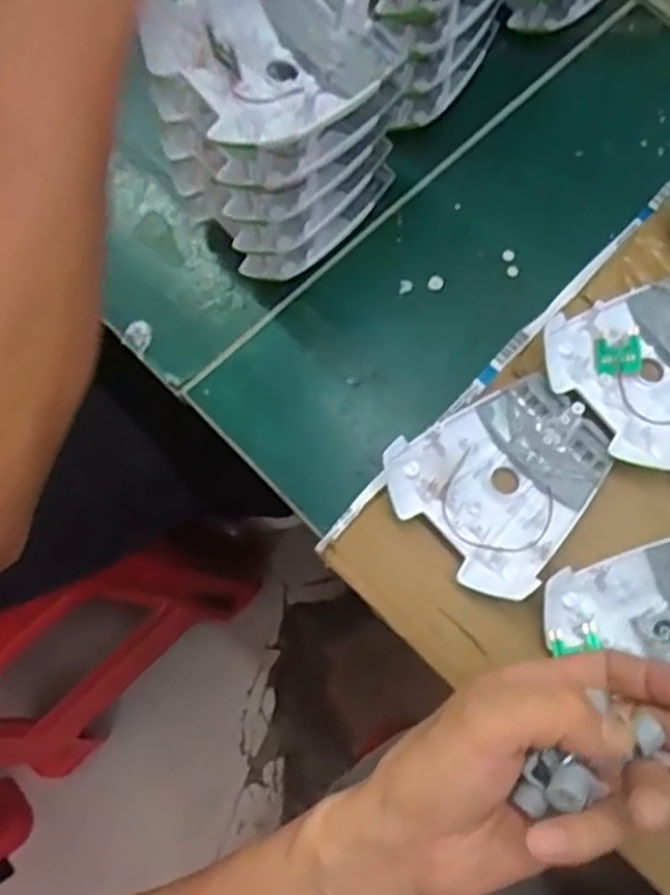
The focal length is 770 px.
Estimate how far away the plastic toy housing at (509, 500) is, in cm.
40.9
